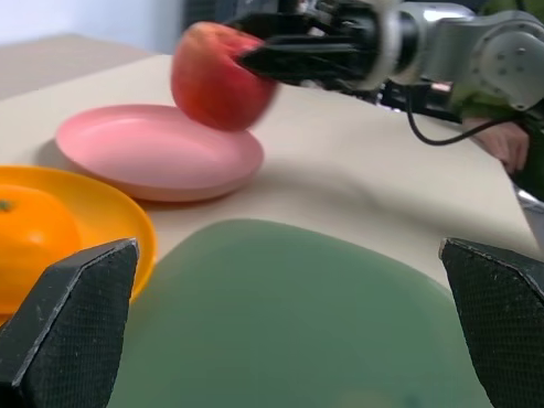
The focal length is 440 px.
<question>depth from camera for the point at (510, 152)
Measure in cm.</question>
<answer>74 centimeters</answer>
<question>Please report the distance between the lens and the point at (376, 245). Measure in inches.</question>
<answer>14 inches</answer>
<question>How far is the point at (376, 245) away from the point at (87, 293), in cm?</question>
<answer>30 centimeters</answer>
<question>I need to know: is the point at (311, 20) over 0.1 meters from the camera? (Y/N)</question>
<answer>Y</answer>
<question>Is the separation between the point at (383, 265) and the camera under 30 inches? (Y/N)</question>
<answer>Y</answer>
